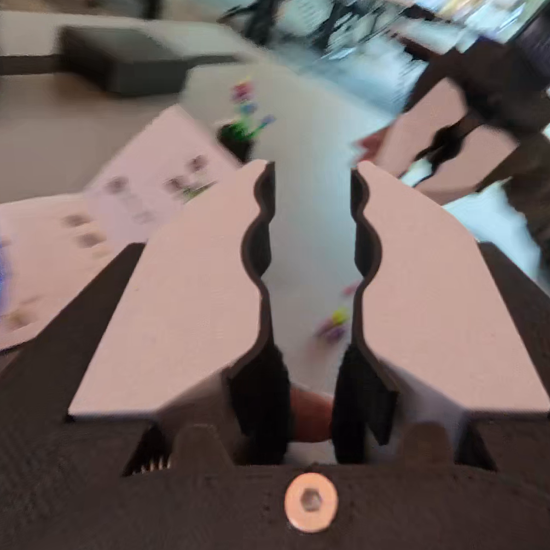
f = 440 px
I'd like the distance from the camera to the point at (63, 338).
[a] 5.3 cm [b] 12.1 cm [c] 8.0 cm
[c]

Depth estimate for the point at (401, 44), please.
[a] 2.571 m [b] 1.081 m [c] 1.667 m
[c]

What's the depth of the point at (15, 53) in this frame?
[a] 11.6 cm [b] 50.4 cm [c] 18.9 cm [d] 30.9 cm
[b]

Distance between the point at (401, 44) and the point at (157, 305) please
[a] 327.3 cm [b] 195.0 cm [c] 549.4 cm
[b]

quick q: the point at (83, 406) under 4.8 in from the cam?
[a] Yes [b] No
[a]

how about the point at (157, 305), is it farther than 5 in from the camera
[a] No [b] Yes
[a]

